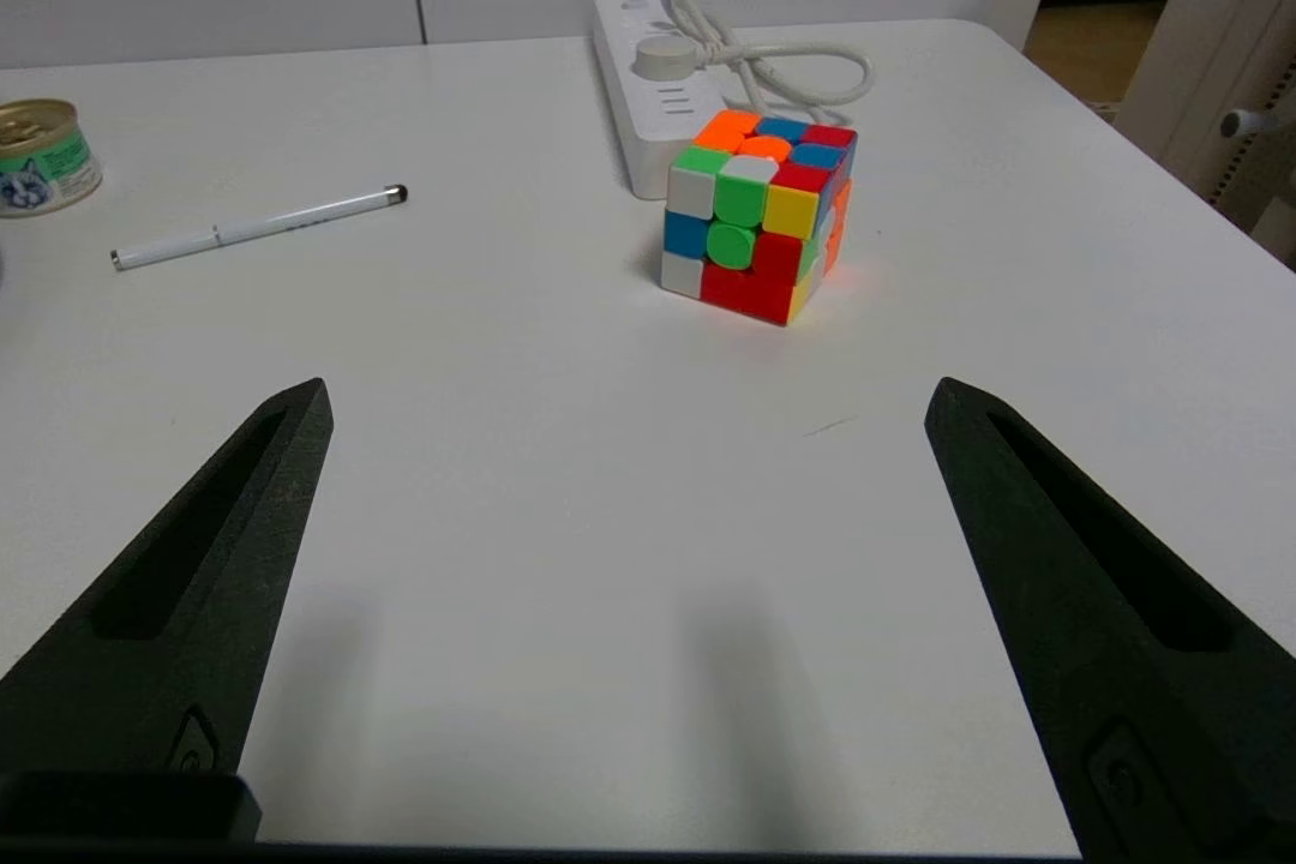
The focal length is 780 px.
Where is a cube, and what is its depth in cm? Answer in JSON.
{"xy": [759, 215], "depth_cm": 28.7}
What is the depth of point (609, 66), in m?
0.49
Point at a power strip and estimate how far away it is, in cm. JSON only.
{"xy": [648, 108], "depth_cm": 40.7}
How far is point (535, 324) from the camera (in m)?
0.32
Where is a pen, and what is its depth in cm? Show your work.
Location: (259, 226)
Endpoints: (112, 262), (406, 192)
Span in pixels = sqrt((406 - 112)**2 + (262 - 192)**2) = 302 px
Actual span ~ 14.1 cm
Depth = focal length * actual span / span in pixels = 780 * 14.1 / 302 = 36.4 cm
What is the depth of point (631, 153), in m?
0.40
